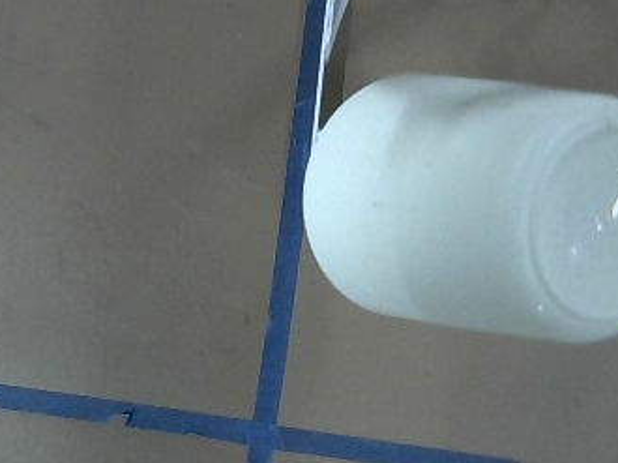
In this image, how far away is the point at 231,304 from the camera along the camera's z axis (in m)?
0.35

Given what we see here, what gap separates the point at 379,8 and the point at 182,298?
141 mm

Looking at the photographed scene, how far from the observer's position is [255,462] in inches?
14.04

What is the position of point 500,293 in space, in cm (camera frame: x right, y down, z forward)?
(4.4, 1.4, 20.2)

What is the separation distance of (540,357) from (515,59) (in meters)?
0.12

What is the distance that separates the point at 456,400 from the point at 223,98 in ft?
0.51

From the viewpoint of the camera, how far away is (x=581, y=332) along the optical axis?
0.660 feet

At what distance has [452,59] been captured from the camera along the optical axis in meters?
0.35

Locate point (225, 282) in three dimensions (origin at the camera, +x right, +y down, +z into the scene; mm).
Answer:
(-34, 21, 353)

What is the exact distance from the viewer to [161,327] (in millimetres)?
354

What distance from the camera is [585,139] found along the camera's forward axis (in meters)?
0.20

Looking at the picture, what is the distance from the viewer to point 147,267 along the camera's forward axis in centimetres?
35.3

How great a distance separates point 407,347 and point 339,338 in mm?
27

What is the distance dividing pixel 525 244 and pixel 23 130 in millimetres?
230

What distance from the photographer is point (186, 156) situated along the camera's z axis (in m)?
0.35

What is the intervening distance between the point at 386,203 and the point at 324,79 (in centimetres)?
13.7

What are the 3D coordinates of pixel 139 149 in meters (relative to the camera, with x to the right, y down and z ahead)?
(-0.069, -0.034, 0.350)

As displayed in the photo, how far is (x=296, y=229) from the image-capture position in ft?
1.16
